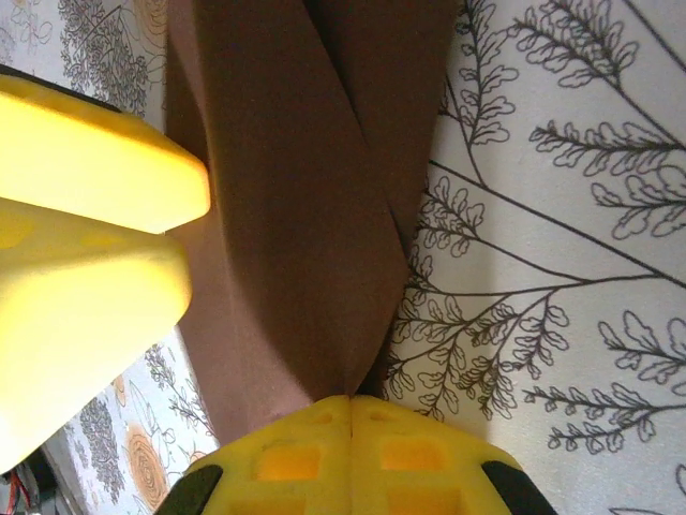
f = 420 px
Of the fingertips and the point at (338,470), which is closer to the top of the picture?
the fingertips
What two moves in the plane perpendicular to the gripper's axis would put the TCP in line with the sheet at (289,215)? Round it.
1 cm left, 4 cm up
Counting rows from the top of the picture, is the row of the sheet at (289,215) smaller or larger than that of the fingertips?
smaller
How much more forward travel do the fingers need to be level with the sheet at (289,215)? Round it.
2 cm
